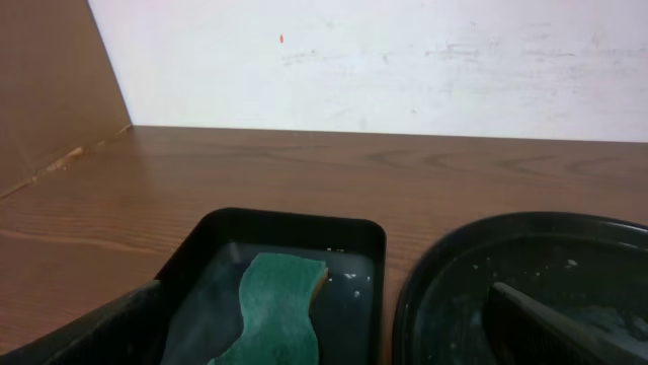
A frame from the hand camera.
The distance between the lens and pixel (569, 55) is 19.3 inches.
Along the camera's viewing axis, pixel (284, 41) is 21.3 inches out.
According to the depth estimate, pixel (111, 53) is 24.1 inches from the camera.
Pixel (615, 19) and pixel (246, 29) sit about 21.6 inches from each other.
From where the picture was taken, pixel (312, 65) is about 21.9 inches away.
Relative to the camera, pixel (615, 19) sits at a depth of 18.2 inches.
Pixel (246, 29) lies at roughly 21.4 inches from the camera.
